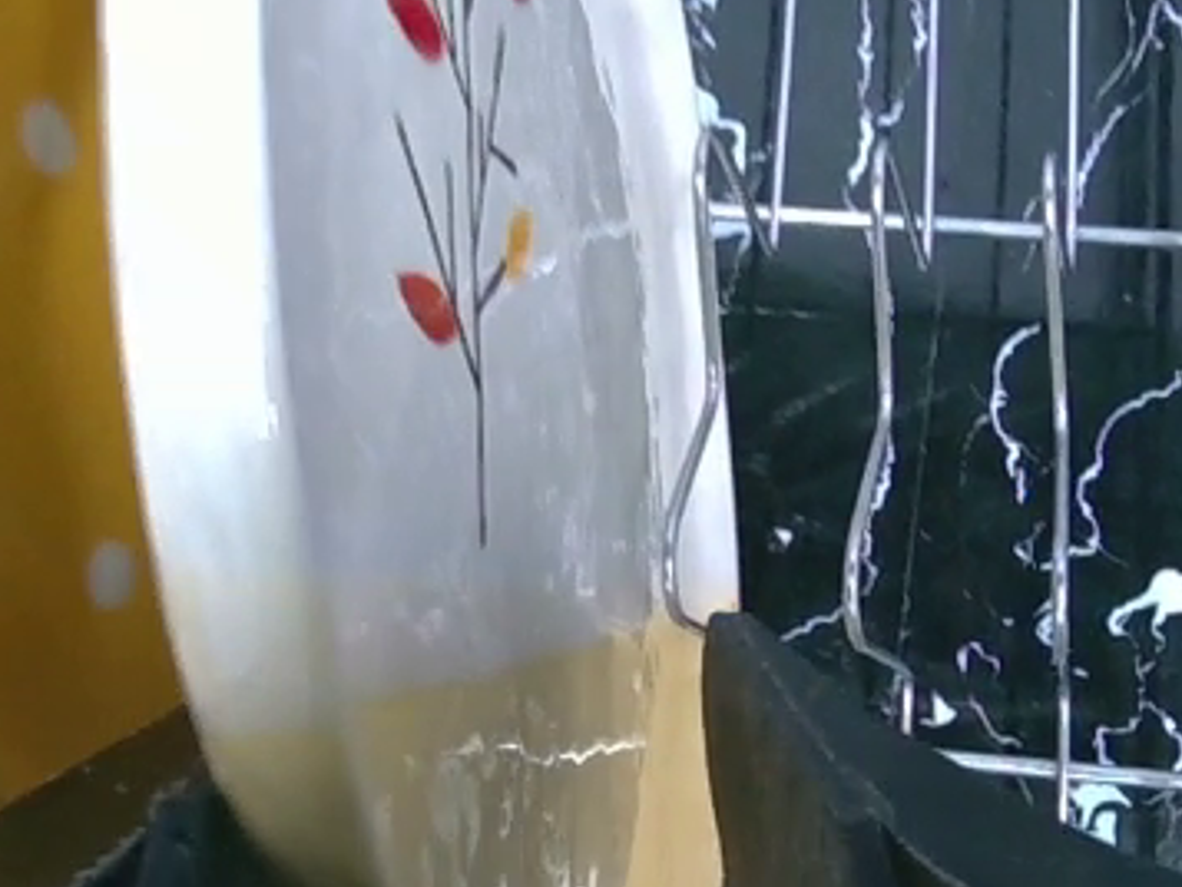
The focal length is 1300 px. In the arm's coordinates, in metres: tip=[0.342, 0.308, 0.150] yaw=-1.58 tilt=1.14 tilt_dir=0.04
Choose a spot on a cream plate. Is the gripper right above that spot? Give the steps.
Cream plate: at (425, 335)
Spot straight below the gripper: (517, 646)
Offset right in the image ≈ -0.002 m
Offset up in the image ≈ 0.019 m
Image right, in the arm's axes = (cos(yaw), sin(yaw)) = (cos(-1.58), sin(-1.58)) = (-0.009, -1.000)
Image up, in the arm's axes = (-sin(yaw), cos(yaw)) = (1.000, -0.009)
Move = offset right × image right + offset up × image up = -0.002 × (-0.009, -1.000) + 0.019 × (1.000, -0.009) = (0.019, 0.002) m
Goal = tip + move = (0.342, 0.308) + (0.019, 0.002) = (0.361, 0.310) m
Distance to move = √(0.019² + 0.002²) = 0.019 m
Lined up (within 0.02 m)? 0.019 < 0.02, so yes
